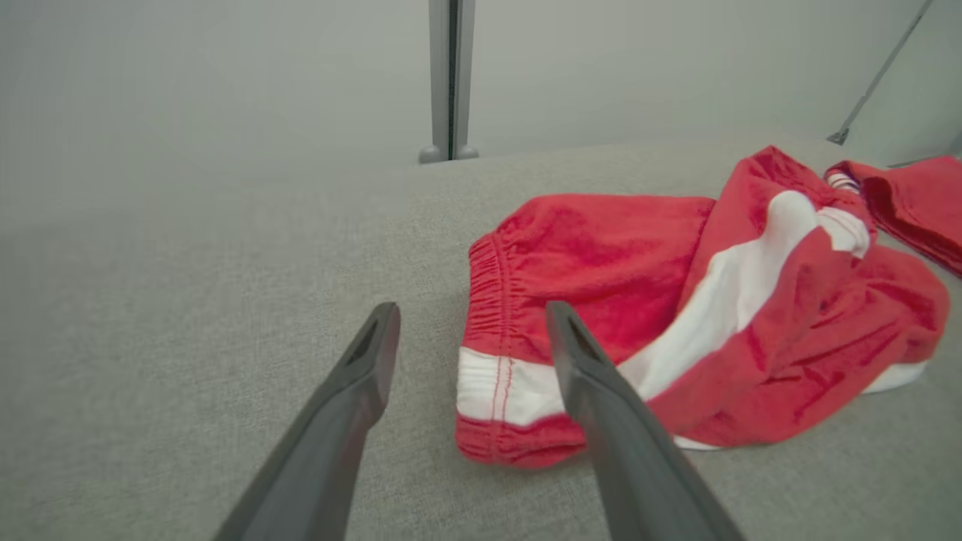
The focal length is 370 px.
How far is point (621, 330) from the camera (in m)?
0.151
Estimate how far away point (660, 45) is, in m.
0.644
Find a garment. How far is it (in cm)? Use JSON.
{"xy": [760, 316], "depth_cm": 15.1}
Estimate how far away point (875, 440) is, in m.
0.172
